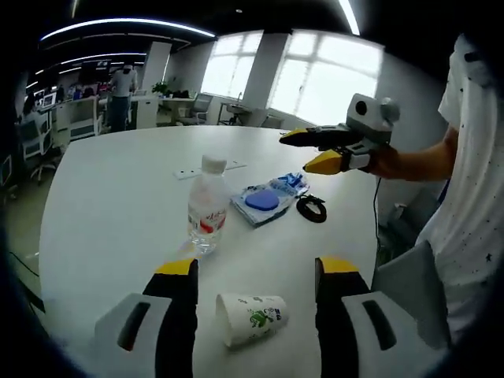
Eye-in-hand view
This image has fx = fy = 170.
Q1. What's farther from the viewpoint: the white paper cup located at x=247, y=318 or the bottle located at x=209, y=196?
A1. I'd go with the bottle.

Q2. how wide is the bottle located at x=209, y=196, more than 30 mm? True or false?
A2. True.

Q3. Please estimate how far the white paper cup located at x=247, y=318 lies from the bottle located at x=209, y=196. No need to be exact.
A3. I'd say 16 cm.

